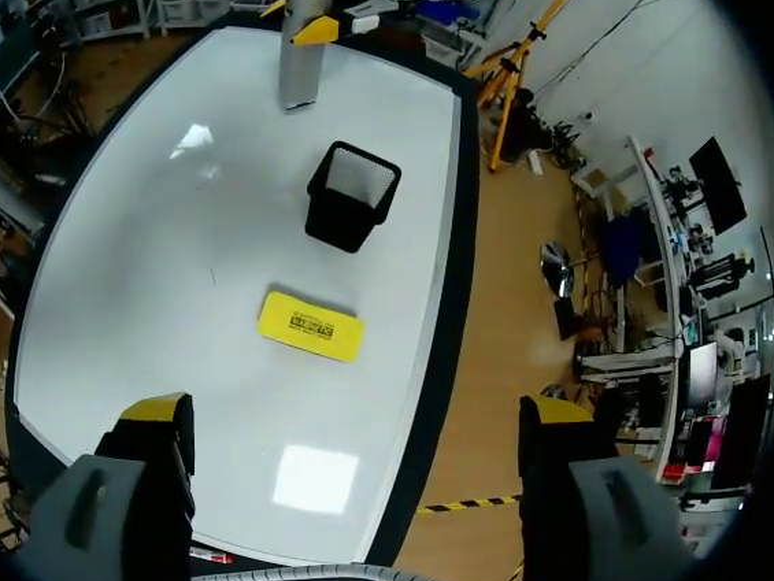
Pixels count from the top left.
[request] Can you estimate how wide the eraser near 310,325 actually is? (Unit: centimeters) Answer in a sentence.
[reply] The width across the eraser near 310,325 works out to 4.9 cm.
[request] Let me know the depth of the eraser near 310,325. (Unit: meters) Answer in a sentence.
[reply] From the viewpoint of this photo, the eraser near 310,325 is 0.295 m away.
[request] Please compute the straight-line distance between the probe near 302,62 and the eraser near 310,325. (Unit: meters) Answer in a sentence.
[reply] The probe near 302,62 and the eraser near 310,325 are 0.302 m apart.
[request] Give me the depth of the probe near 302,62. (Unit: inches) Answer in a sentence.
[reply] Looking through the camera, the probe near 302,62 is about 10.5 in away.
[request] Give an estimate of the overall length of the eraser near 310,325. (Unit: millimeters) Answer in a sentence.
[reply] Judging from the image, the eraser near 310,325 is about 111 mm long.
